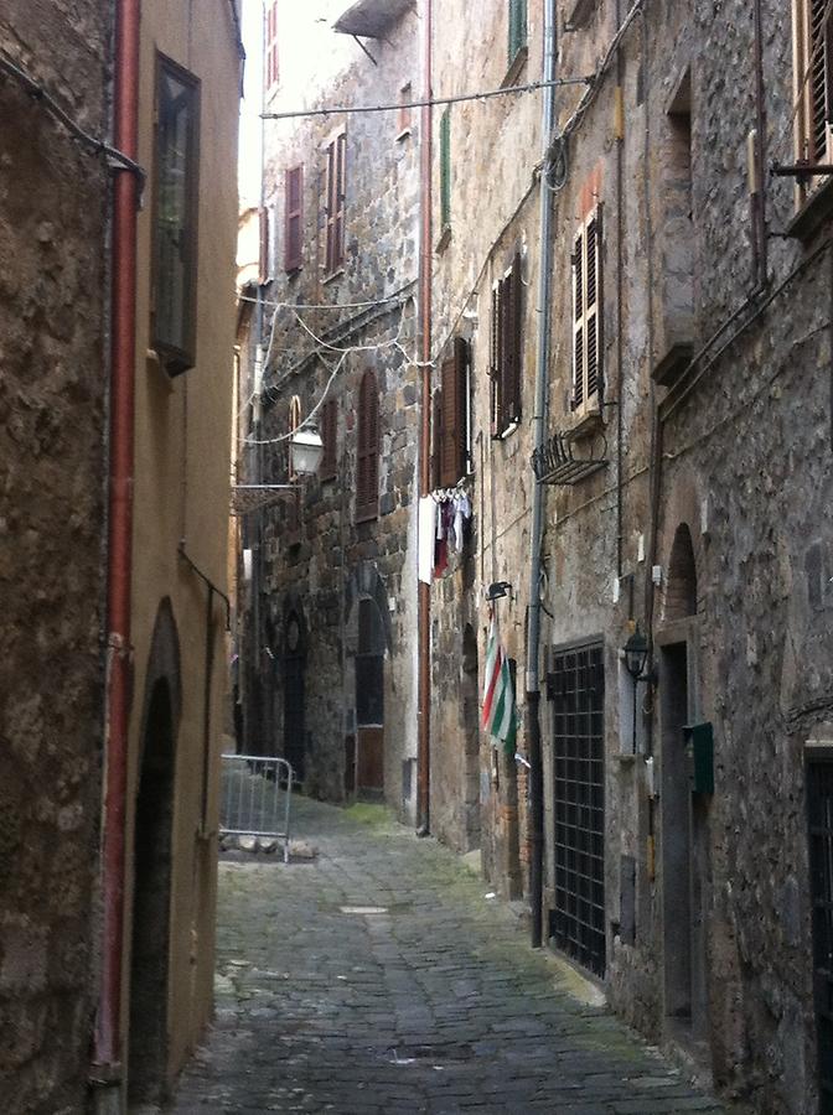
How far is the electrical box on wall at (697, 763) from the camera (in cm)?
797.3
